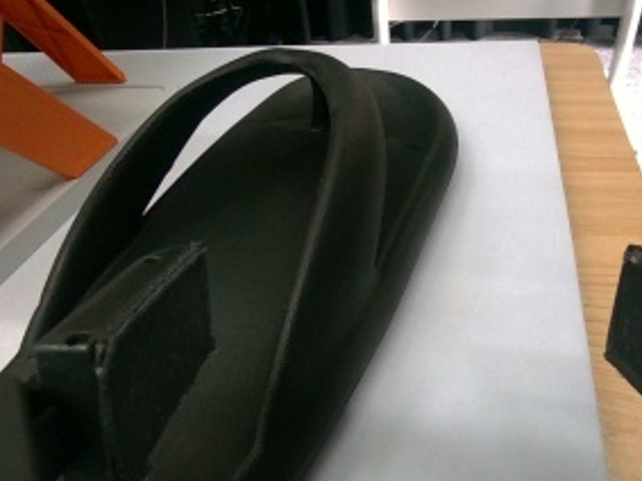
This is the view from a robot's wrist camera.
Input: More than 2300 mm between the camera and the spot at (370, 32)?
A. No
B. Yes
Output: A
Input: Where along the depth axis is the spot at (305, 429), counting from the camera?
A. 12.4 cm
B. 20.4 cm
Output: A
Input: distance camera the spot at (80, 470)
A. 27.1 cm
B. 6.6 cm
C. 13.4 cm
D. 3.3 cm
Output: B
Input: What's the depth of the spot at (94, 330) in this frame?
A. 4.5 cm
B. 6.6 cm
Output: B
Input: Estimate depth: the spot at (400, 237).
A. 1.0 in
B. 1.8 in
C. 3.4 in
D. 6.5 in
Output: D
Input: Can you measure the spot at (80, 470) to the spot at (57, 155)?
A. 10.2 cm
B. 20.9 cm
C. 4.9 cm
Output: B
